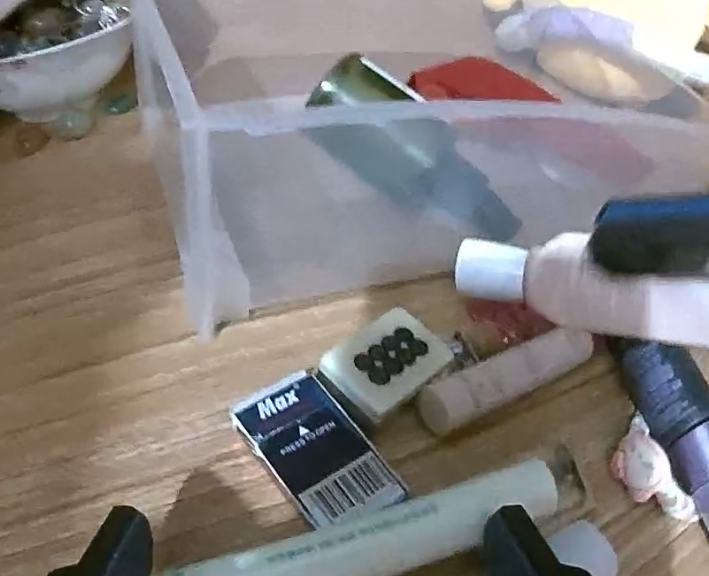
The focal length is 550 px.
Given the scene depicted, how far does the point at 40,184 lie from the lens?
21.7 cm

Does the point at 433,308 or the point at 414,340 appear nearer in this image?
the point at 414,340

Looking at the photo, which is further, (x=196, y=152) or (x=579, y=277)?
(x=579, y=277)

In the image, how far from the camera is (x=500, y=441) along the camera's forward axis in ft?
0.528

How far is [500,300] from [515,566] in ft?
0.345

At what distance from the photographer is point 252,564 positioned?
0.350 ft

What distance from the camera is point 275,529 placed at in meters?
0.131

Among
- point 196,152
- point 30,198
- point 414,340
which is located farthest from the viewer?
point 30,198

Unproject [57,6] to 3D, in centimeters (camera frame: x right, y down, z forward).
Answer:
(-14.3, -14.8, 21.8)

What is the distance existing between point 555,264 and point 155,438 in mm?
129

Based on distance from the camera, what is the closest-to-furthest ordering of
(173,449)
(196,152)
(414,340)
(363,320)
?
(196,152)
(173,449)
(414,340)
(363,320)

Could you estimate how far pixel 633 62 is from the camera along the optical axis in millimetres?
275

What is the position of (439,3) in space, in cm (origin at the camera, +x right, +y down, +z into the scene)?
(5.1, -16.7, 28.4)

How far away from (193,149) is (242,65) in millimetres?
174

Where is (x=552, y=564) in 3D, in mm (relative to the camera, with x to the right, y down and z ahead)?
(36, 48, 83)

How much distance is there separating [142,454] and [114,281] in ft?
0.233

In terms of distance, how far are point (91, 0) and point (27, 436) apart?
0.216 m

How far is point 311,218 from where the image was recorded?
0.156 metres

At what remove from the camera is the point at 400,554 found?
0.112 metres

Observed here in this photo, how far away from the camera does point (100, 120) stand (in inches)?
10.22

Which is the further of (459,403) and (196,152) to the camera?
(459,403)

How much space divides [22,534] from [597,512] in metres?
0.171

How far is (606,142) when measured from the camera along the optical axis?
180 mm
